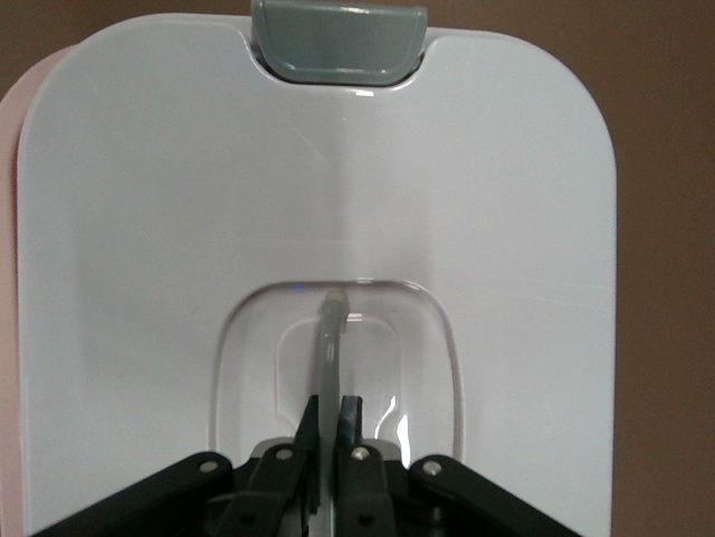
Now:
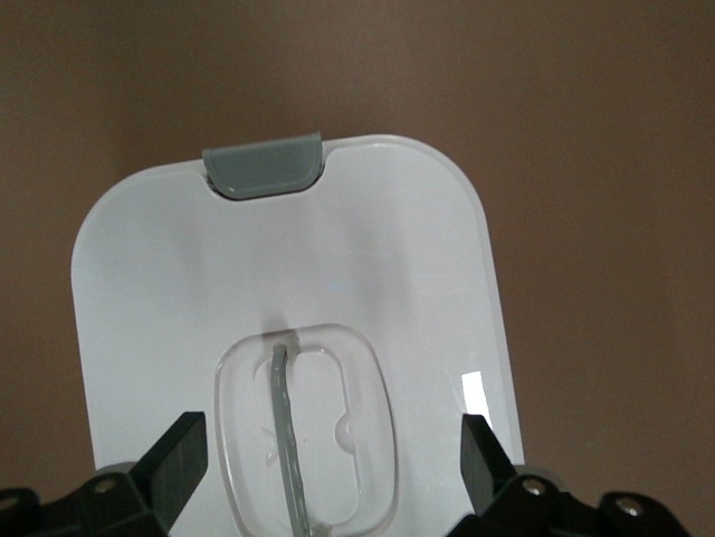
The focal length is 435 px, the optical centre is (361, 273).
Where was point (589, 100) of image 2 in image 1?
[657, 61]
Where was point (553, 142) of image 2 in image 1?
[608, 107]
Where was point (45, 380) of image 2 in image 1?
out of view
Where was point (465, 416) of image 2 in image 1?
on the gripper
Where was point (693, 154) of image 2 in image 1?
out of view
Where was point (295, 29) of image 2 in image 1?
out of view
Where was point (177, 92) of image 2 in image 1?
out of view
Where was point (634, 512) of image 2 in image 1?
on the gripper
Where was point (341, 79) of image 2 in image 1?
out of view
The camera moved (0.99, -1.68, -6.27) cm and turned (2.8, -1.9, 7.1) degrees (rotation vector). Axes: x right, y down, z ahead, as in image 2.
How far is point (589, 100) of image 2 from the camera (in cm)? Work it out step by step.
Same point in image 1: (657, 61)
Lens distortion: small
Without the rotation = (657, 61) rotated by (-2.8, 1.9, -7.1) degrees = (644, 47)
Disparity in x = 644 - 589 = 55 px
Pixels from centre = 644 - 361 = 283 px
Depth = (focal length · move right - pixels from centre · move ahead) / disparity = (435 · 0.99 - 283 · (-6.27)) / 55 = (430.65 - (-1774.41)) / 55 = 2205.06 / 55 = 40.1 cm
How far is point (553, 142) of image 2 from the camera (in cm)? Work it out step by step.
Same point in image 1: (608, 107)
Lens distortion: small
Without the rotation = (608, 107) rotated by (-2.8, 1.9, -7.1) degrees = (601, 98)
Disparity in x = 601 - 553 = 48 px
Pixels from centre = 601 - 361 = 240 px
Depth = (focal length · move right - pixels from centre · move ahead) / disparity = (435 · 0.99 - 240 · (-6.27)) / 48 = (430.65 - (-1504.8)) / 48 = 1935.45 / 48 = 40.3 cm
